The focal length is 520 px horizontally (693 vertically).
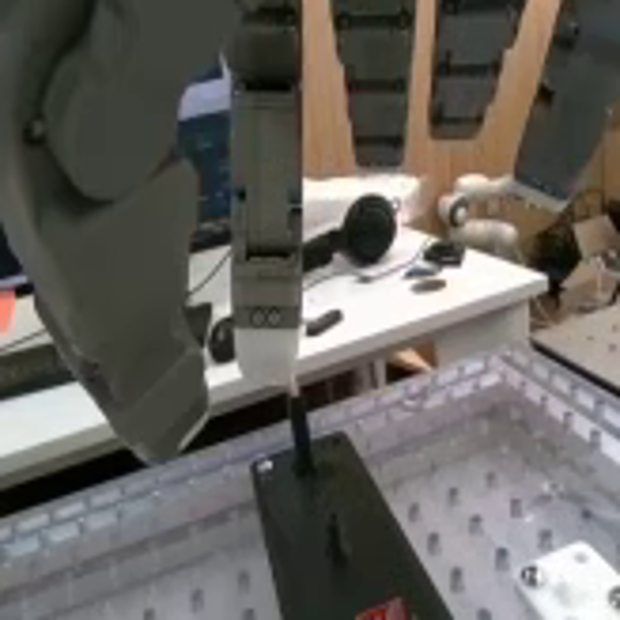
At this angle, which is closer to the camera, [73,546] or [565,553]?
[565,553]

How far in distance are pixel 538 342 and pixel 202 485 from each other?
0.971 feet

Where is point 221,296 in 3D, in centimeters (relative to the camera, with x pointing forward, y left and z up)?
(103.4, 17.5, 1.9)

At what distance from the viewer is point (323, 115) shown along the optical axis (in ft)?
8.235

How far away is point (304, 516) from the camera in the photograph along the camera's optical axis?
0.964ft

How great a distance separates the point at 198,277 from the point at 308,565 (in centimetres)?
94.1

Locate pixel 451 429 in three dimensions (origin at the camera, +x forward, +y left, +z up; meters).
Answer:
(0.356, -0.099, -0.063)

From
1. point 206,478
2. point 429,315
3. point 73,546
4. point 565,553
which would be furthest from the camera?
point 429,315

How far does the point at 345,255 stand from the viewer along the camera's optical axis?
104.1cm

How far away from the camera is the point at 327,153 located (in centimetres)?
254.4

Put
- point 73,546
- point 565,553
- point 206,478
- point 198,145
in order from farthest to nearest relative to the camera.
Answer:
point 198,145
point 206,478
point 73,546
point 565,553

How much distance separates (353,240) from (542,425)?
692 millimetres

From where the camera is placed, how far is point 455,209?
2.557 m

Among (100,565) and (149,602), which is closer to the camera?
(149,602)

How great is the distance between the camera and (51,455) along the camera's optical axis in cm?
64.5

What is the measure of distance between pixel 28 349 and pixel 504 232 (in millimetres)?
2296

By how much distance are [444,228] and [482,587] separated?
8.663 feet

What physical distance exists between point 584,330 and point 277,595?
0.333 m

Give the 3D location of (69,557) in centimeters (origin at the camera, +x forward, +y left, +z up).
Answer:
(32.4, 15.0, -11.7)

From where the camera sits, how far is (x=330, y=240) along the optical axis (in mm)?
1115

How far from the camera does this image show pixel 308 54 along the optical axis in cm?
245.0

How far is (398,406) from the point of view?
0.397m

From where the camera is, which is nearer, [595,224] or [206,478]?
[206,478]
